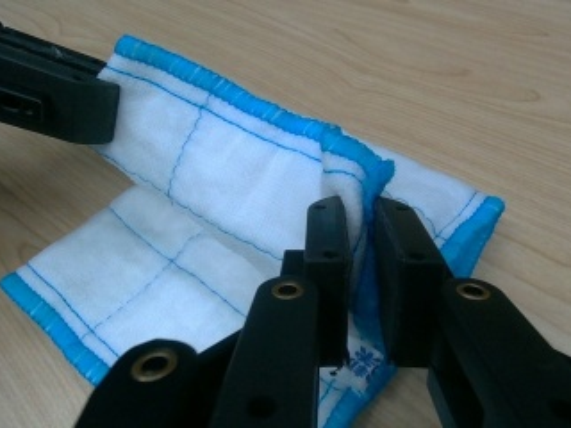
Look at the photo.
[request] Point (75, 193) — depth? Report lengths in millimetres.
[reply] 208 mm.
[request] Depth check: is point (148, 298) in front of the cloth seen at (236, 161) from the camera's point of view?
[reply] No.
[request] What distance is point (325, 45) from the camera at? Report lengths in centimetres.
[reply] 25.7 cm.
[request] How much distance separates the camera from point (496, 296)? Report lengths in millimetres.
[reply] 66 mm.
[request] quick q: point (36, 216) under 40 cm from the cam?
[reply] Yes.
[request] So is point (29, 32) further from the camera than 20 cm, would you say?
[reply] Yes.
